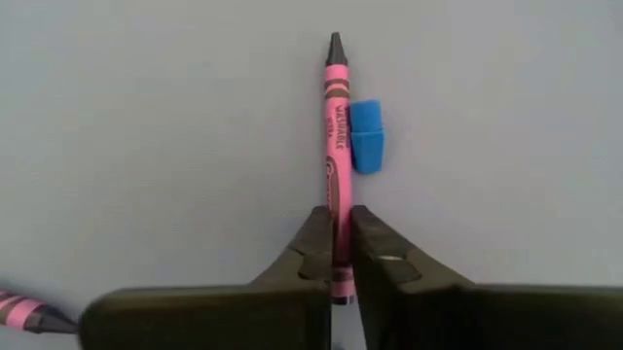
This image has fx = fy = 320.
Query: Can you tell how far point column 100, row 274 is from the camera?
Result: 0.093 metres
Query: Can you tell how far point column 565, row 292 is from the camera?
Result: 0.035 metres
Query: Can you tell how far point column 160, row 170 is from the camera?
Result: 0.096 metres
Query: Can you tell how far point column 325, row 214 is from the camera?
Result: 0.098 metres
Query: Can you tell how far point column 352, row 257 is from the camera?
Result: 0.096 metres
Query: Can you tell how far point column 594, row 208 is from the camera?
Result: 0.105 metres
